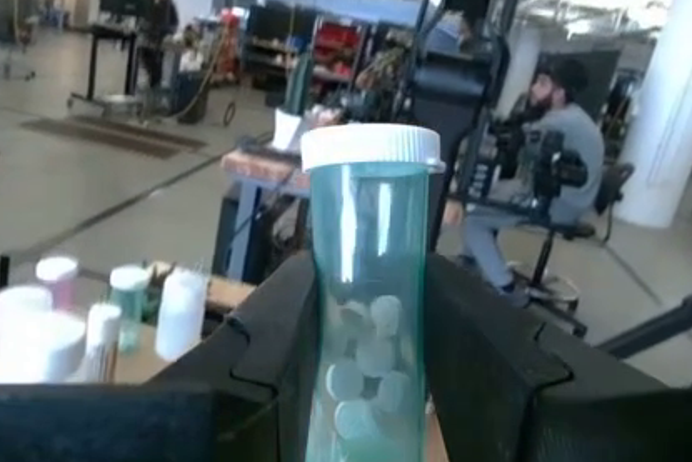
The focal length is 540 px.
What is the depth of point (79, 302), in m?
0.44
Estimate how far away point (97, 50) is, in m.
5.22
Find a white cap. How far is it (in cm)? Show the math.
Position in the image: (354, 142)
Endpoints: (302, 146), (439, 147)
Size in pixels = sqrt((439 - 302)**2 + (147 - 146)**2) = 137 px
Actual size ~ 2.5 cm
Distance from the camera = focal length * actual size / size in pixels = 540 * 2.5 / 137 = 9.9 cm
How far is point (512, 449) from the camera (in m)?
0.07
